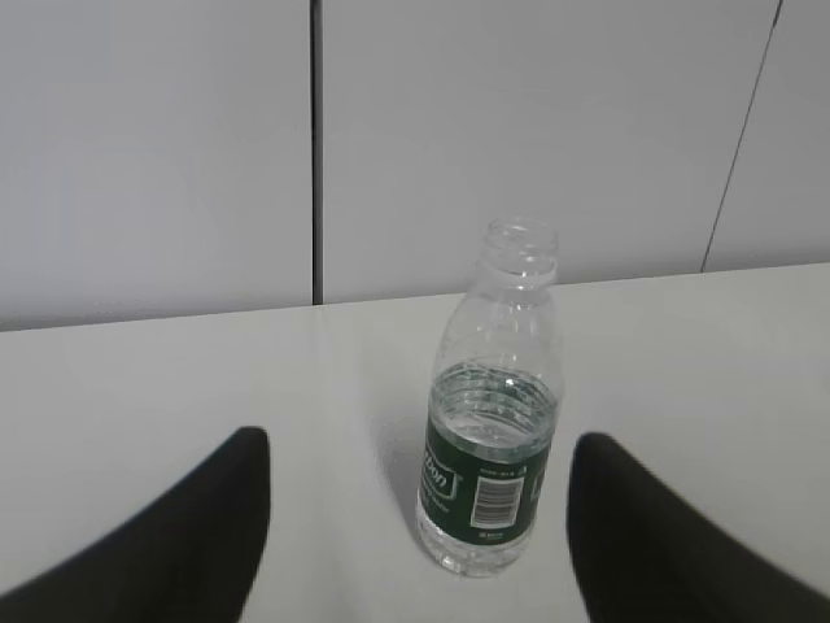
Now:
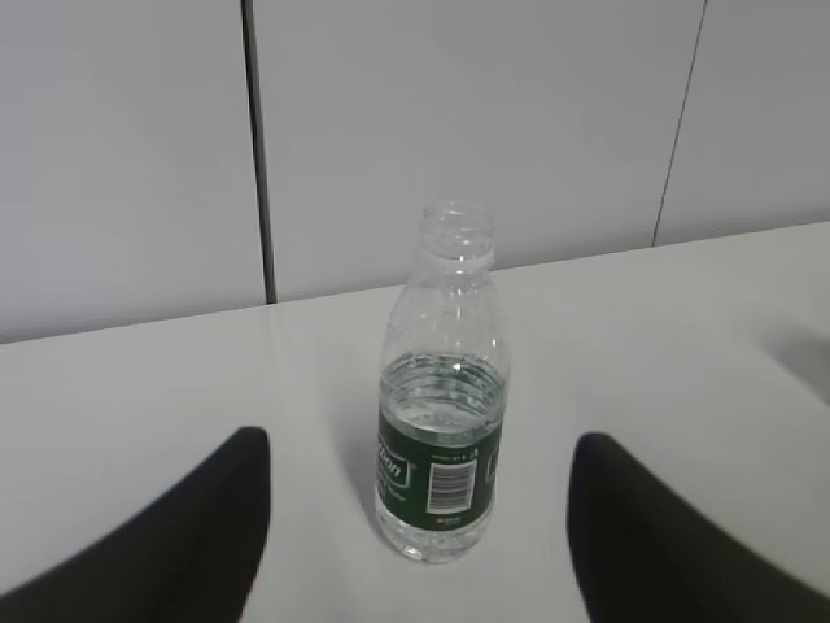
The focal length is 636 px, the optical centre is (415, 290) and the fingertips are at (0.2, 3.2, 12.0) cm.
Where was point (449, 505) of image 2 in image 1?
[493, 520]
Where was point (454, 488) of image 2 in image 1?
[499, 504]
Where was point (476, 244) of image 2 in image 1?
[539, 261]
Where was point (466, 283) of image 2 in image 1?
[526, 299]
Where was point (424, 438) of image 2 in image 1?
[473, 450]
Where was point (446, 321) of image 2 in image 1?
[501, 335]
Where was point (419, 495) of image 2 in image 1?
[463, 507]
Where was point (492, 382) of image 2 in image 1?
[542, 400]
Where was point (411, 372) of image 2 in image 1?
[461, 383]
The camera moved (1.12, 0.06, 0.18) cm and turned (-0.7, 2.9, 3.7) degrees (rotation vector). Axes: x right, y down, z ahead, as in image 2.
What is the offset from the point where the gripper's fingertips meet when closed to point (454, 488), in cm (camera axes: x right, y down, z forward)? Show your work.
Match in image 1: (499, 504)
Lens distortion: small
With the camera's turn undone = (499, 504) rotated by (0.7, -2.9, -3.7) degrees = (479, 489)
Shift in x = 479 − 454 = 25 px
Pixels from centre = 479 − 415 = 64 px
Depth = (focal length × move right − pixels from centre × move ahead) ÷ shift = (636 × 1.12 − 64 × 0.18) ÷ 25 = (712.32 − 11.52) ÷ 25 = 700.8 ÷ 25 = 28.0 cm
Right of the camera = (x − centre x) × depth ÷ focal length = (454 − 415) × 28.0 ÷ 636 = 1.7 cm
Down from the camera = (y − centre y) × depth ÷ focal length = (488 − 290) × 28.0 ÷ 636 = 8.7 cm
Offset = (right, down, depth) − fingertips = (1.7, 8.7, 28.0) − (0.2, 3.2, 12.0) = (1.5, 5.5, 16.0) cm
Is that point where the fingertips would close? no
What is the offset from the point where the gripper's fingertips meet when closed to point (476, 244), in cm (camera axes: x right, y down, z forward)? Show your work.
Match in image 1: (539, 261)
Lens distortion: small
With the camera's turn undone = (539, 261) rotated by (0.7, -2.9, -3.7) degrees = (504, 247)
Shift in x = 504 − 476 = 28 px
Pixels from centre = 504 − 415 = 89 px
Depth = (focal length × move right − pixels from centre × move ahead) ÷ shift = (636 × 1.12 − 89 × 0.18) ÷ 28 = (712.32 − 16.02) ÷ 28 = 696.3 ÷ 28 = 24.9 cm
Right of the camera = (x − centre x) × depth ÷ focal length = (476 − 415) × 24.9 ÷ 636 = 2.4 cm
Down from the camera = (y − centre y) × depth ÷ focal length = (244 − 290) × 24.9 ÷ 636 = -1.8 cm
Offset = (right, down, depth) − fingertips = (2.4, -1.8, 24.9) − (0.2, 3.2, 12.0) = (2.2, -5.0, 12.9) cm
Is that point where the fingertips would close? no
